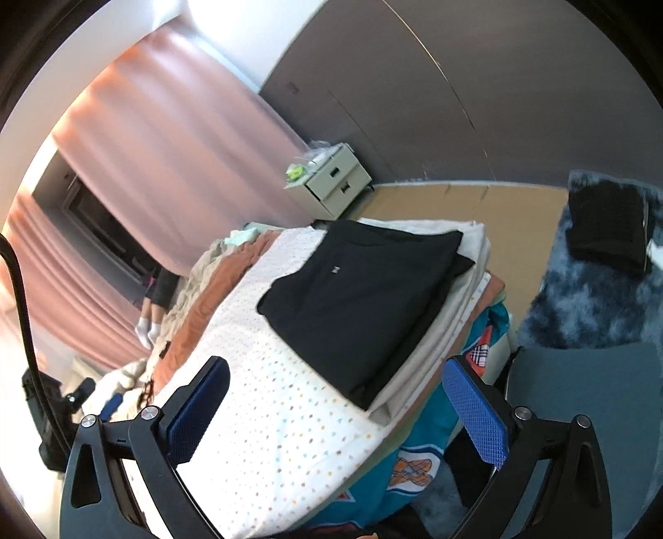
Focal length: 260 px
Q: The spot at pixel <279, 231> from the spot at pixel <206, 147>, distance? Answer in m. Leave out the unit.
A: 1.02
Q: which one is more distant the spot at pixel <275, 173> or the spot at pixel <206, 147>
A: spot at pixel <275, 173>
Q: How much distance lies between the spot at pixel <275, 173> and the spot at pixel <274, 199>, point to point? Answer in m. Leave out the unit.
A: 0.20
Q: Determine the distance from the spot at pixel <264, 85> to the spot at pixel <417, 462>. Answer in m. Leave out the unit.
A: 2.26
